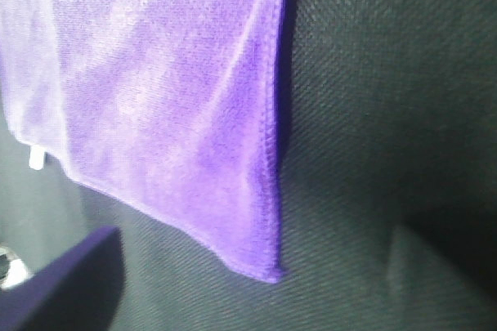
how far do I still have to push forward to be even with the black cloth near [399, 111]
0.9 cm
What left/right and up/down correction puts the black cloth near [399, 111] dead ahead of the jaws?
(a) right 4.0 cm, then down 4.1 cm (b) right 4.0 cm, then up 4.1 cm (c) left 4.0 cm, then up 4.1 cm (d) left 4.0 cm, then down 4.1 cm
(b) right 4.0 cm, then up 4.1 cm
